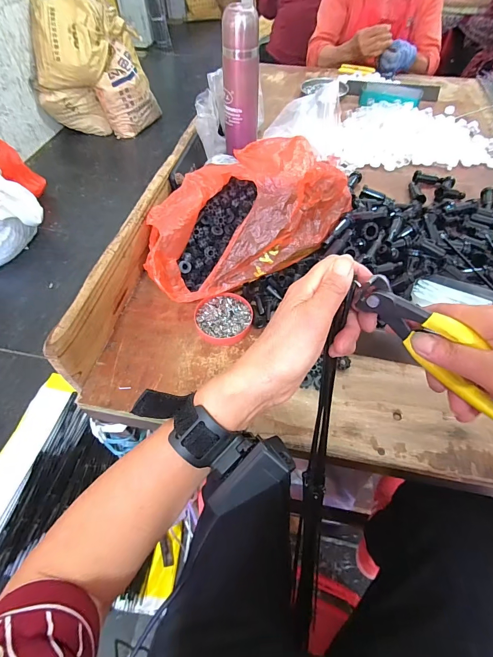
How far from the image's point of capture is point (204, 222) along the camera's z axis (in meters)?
0.538

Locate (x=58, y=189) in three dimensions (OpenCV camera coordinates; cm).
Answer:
(-113.6, -84.1, 201.3)

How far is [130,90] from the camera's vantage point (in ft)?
7.548

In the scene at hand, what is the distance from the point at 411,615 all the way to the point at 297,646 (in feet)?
0.486

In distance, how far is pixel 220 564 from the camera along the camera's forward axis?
1.308 feet

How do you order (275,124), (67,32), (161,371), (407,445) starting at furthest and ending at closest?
1. (67,32)
2. (275,124)
3. (161,371)
4. (407,445)

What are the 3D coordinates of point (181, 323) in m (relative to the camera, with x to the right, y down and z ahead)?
(-0.093, -0.007, 0.482)

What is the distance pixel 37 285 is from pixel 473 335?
187.6 cm

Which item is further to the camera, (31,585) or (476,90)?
(476,90)

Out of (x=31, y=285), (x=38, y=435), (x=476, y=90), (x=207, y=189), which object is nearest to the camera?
(x=207, y=189)

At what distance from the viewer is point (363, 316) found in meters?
0.273

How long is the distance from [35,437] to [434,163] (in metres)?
1.491

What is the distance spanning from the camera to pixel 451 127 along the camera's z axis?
820mm

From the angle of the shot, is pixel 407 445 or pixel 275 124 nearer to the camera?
pixel 407 445

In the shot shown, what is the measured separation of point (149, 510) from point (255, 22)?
721 mm

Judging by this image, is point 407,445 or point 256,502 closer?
point 407,445

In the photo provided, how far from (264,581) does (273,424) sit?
21.5cm

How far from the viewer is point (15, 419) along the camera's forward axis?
122.6 cm

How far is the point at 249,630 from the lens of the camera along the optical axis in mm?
401

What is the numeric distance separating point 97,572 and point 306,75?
132.3 centimetres

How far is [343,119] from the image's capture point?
832 mm

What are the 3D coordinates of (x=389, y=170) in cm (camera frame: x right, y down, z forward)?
(31.5, -34.9, 73.7)

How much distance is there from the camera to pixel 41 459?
1121 mm
